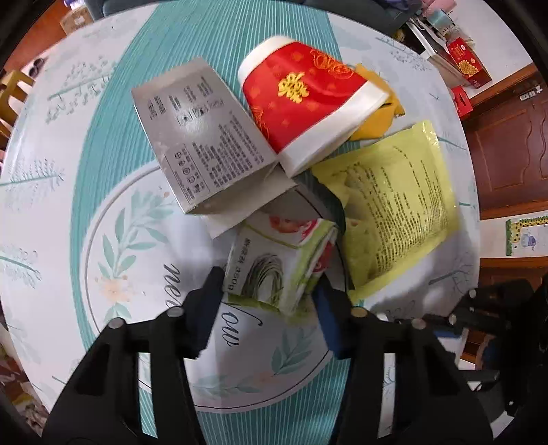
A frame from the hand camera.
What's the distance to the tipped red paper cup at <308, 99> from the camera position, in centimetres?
I'd say 10.9 cm.
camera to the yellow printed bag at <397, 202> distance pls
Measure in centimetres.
Approximately 13.9 cm.
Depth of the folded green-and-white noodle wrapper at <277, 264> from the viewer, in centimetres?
It's about 11.3 cm away.
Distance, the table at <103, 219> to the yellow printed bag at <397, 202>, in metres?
My estimate is 0.219 m.
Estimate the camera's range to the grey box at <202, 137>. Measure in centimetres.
About 11.7 cm from the camera.
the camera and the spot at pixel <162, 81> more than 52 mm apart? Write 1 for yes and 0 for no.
1
